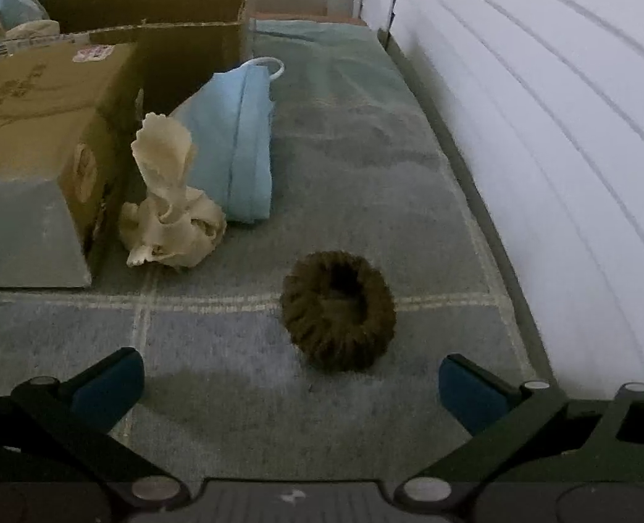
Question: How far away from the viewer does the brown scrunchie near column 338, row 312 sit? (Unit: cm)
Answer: Around 15.8 cm.

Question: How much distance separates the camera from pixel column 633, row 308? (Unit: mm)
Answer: That's 130 mm.

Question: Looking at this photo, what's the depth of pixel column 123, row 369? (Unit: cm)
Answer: It's about 11.4 cm away.

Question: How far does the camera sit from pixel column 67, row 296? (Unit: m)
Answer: Roughly 0.167 m from the viewpoint.

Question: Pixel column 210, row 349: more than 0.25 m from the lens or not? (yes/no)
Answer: no

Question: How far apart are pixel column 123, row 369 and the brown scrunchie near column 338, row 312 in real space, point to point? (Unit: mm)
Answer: Looks like 74 mm.

